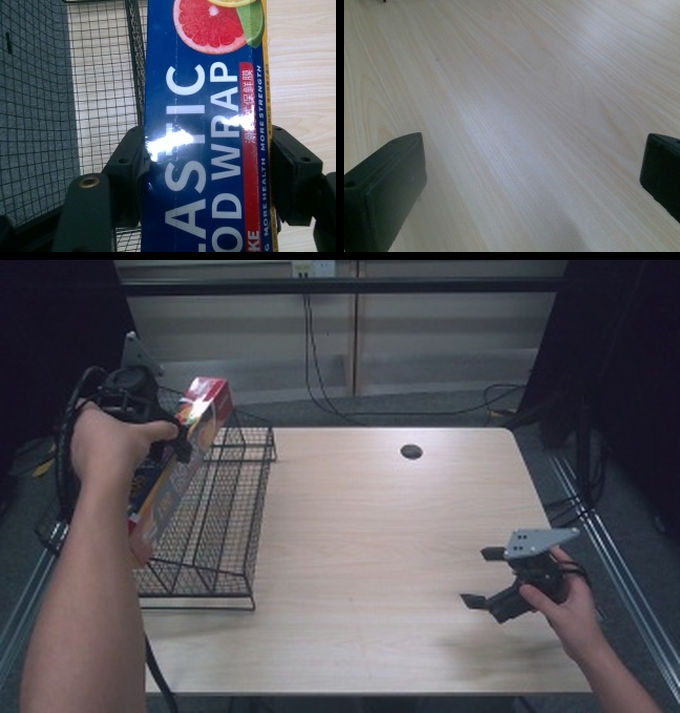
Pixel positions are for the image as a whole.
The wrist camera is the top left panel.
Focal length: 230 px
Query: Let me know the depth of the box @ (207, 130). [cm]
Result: 8
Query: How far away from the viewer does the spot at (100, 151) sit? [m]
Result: 0.36
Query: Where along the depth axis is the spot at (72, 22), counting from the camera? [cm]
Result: 38
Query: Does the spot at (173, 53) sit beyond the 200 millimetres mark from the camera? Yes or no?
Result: No
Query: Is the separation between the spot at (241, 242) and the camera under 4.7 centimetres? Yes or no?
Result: No
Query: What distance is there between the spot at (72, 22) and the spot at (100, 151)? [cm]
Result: 21
